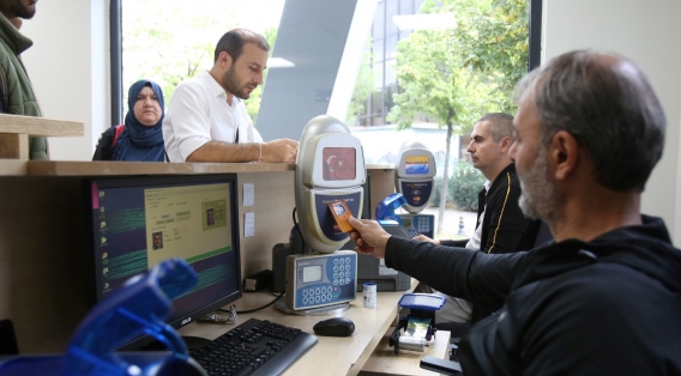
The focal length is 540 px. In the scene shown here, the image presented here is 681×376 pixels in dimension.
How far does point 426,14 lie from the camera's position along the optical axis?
13.6 feet

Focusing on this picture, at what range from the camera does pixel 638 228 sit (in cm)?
87

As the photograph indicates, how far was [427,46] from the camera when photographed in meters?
4.13

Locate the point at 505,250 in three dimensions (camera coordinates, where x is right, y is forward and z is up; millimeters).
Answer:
(747, 2397, -285)

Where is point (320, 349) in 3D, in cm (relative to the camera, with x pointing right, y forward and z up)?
(-5, 138, -42)

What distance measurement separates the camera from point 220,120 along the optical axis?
264 centimetres

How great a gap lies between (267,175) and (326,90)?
2.98 m

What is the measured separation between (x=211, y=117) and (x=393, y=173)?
133cm

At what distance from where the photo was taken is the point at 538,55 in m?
3.52

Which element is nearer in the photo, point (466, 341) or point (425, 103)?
point (466, 341)

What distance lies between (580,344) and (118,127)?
3.30 meters

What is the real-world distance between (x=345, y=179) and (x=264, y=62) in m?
1.16

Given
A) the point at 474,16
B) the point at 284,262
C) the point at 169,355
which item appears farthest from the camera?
the point at 474,16

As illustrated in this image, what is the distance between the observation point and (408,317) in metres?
1.81

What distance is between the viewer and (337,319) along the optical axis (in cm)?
152

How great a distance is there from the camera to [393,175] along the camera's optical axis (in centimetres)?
345

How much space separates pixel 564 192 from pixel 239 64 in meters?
1.99

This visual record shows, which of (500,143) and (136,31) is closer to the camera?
(500,143)

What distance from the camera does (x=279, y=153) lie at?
1.98 m

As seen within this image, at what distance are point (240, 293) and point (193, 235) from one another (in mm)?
287

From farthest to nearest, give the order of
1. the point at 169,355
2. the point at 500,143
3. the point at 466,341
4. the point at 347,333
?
the point at 500,143 > the point at 347,333 > the point at 466,341 > the point at 169,355

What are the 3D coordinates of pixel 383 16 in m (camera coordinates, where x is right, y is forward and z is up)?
(0.35, 4.42, 1.42)

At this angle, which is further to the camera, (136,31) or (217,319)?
(136,31)
